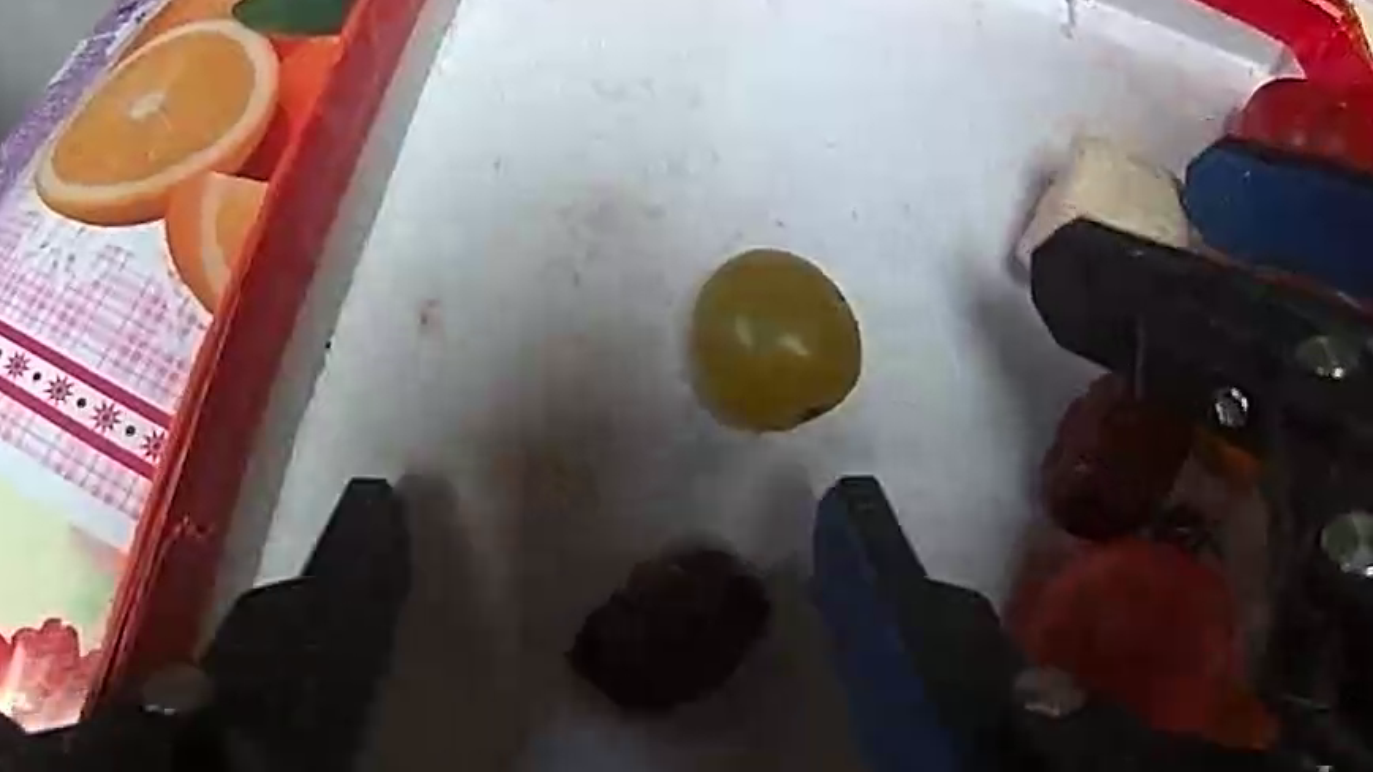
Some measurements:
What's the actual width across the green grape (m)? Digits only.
0.023
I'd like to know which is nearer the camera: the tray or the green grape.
green grape
